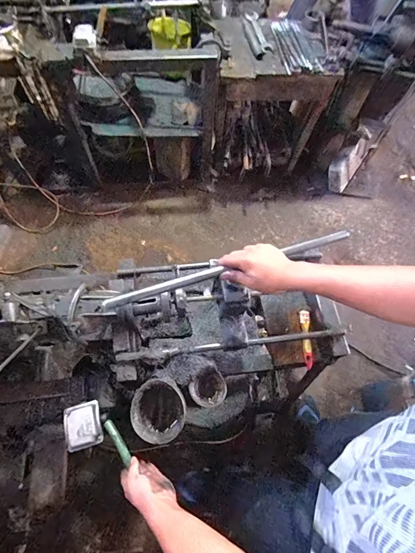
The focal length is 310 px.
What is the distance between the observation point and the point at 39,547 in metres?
1.13

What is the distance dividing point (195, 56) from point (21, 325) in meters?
1.11

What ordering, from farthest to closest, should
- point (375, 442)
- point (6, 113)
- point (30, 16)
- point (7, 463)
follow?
point (6, 113) → point (30, 16) → point (7, 463) → point (375, 442)

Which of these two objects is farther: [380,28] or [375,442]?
[380,28]

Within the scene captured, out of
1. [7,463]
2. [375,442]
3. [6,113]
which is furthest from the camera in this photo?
[6,113]

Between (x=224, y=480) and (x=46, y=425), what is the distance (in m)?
0.66

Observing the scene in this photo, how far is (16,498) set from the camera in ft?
3.69

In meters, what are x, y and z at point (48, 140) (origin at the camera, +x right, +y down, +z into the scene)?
(-0.831, -0.714, 1.605)

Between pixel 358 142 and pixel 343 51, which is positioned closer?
pixel 343 51

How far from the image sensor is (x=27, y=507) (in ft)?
3.69

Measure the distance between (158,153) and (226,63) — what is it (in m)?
0.52

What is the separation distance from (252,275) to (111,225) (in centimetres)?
127.9

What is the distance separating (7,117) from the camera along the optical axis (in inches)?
58.46

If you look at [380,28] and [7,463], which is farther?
[380,28]

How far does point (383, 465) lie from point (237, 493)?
942 millimetres

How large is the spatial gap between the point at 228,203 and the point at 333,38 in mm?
848

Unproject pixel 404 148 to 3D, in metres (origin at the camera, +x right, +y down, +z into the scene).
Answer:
(1.236, -0.803, 1.921)

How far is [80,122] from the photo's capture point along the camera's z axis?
53.80 inches

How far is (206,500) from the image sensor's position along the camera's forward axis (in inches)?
42.65

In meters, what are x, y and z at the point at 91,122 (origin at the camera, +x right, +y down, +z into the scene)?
(-0.522, -0.695, 1.378)

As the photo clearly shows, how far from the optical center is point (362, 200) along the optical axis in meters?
1.78

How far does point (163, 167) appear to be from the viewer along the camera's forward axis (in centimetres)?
161.8

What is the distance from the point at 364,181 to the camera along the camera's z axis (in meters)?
1.82
